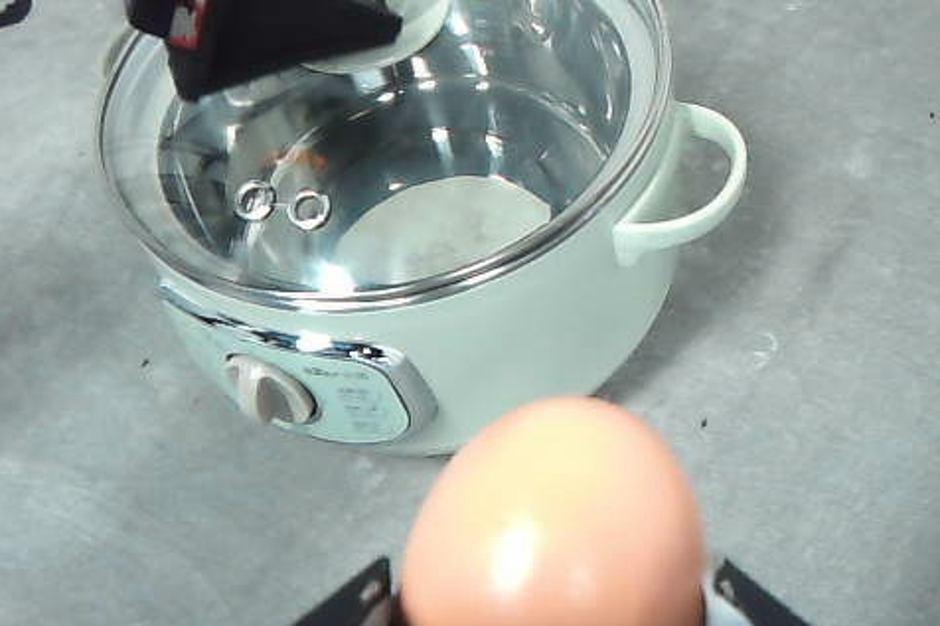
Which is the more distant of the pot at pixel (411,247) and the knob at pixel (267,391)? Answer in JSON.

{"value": "pot"}

